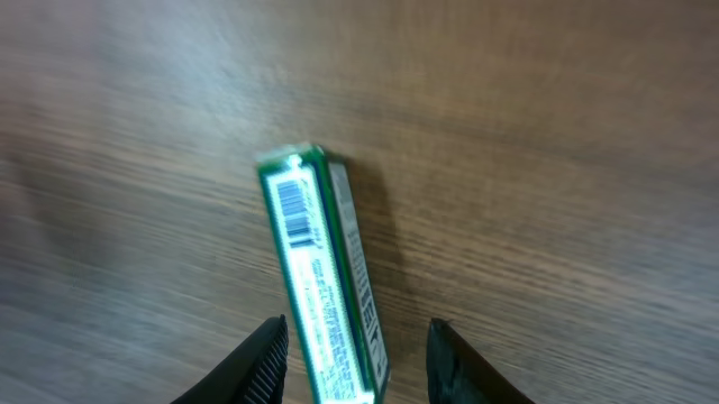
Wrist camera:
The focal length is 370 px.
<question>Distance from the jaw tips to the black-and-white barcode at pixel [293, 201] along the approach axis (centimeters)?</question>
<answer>4.1 centimeters</answer>
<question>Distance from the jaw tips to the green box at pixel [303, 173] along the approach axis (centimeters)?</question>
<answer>4.3 centimeters</answer>
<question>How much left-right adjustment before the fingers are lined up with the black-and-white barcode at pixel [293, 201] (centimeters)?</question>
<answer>2.1 centimeters to the left</answer>
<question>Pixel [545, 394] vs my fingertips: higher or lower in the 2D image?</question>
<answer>lower</answer>
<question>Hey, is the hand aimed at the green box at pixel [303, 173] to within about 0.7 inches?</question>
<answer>nope</answer>
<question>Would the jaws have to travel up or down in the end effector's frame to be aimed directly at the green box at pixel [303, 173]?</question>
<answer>up</answer>
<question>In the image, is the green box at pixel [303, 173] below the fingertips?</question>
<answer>nope</answer>
